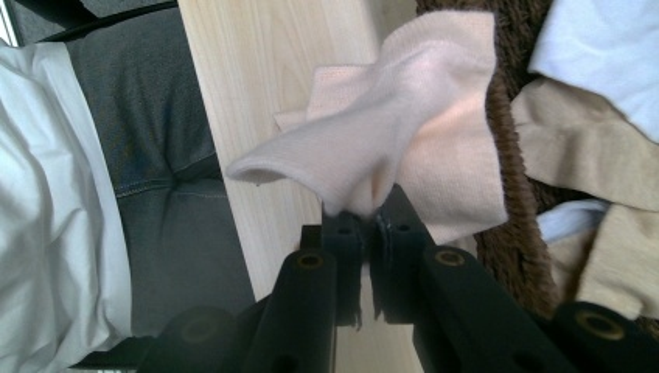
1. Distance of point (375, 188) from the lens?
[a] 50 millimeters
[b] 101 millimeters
b
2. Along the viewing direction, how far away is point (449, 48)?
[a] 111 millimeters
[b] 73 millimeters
a
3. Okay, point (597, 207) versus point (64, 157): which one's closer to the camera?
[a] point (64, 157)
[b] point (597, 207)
b
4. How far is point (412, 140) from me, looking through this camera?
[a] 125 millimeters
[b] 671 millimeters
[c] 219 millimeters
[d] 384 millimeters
a
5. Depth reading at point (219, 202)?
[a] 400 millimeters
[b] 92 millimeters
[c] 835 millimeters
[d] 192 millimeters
a
